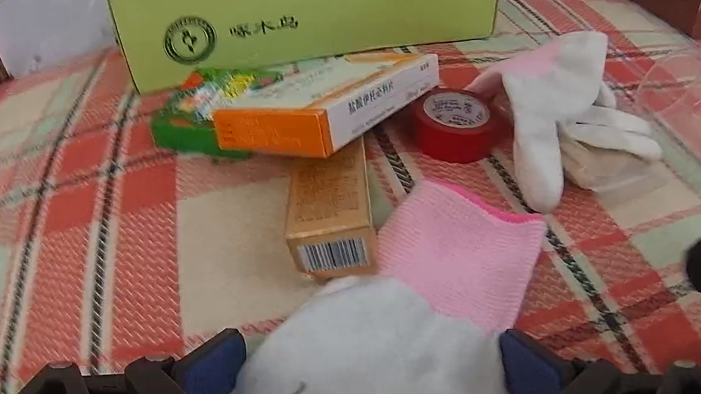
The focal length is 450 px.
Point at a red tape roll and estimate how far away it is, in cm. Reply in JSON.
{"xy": [453, 122], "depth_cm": 22.1}
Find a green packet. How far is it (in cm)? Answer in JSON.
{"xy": [184, 127], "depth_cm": 22.2}
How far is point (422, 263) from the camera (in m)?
0.170
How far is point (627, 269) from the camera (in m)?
0.179
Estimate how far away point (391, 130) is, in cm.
24.3
